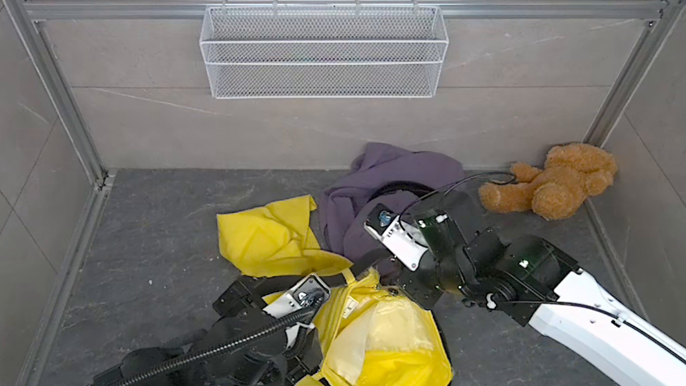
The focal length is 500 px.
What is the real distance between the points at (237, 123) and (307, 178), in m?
0.210
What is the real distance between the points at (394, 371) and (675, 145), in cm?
68.5
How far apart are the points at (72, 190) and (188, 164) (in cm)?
27.3
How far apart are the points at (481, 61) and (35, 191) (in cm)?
93.9
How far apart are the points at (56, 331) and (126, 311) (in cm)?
13.8
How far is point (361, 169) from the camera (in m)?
1.194
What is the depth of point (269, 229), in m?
1.062
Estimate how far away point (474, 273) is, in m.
0.538
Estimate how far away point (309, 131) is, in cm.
117.6
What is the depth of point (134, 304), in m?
1.005
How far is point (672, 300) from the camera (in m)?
0.969
